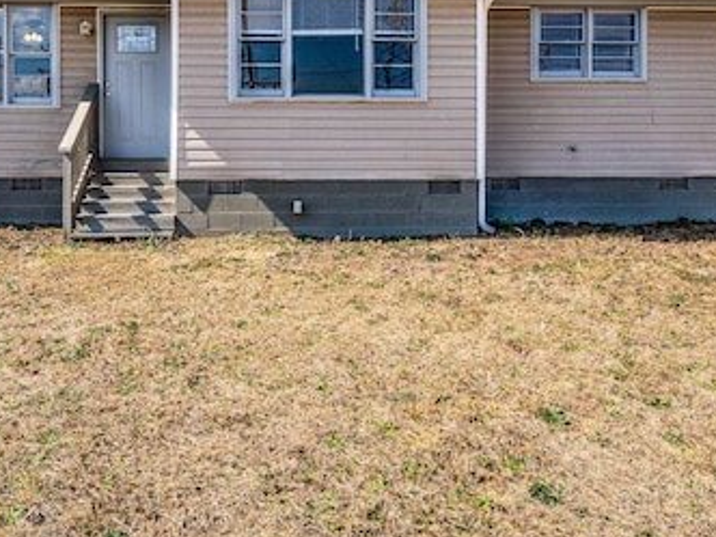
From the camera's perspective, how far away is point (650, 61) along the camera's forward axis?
906cm

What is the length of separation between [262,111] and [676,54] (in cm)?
603

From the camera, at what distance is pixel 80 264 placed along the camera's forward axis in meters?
6.08

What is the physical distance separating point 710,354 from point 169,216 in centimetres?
534

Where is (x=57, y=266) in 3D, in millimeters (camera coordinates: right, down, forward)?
(-3034, -24, 5989)

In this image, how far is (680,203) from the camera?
935 cm

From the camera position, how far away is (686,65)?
9.15 metres

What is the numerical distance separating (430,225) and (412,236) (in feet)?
0.85

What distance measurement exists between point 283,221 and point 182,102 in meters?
1.85

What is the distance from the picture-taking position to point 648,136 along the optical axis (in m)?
9.21

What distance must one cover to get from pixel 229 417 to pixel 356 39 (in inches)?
208

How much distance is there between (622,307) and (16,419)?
14.7 ft

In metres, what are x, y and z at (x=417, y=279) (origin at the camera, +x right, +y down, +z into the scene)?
(0.52, 0.07, 5.96)

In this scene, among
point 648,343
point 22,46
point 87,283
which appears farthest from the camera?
point 22,46

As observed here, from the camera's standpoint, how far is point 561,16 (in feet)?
29.0

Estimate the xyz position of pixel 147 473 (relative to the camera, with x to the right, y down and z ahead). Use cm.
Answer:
(-95, 90, 281)

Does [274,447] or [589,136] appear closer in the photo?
[274,447]

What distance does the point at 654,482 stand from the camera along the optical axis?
3.02m

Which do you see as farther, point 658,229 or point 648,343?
point 658,229

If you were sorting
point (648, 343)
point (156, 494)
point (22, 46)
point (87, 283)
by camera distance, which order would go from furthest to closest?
point (22, 46)
point (87, 283)
point (648, 343)
point (156, 494)

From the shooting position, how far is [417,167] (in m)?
7.60

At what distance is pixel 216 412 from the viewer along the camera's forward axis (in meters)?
3.38

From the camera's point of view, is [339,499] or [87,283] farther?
[87,283]
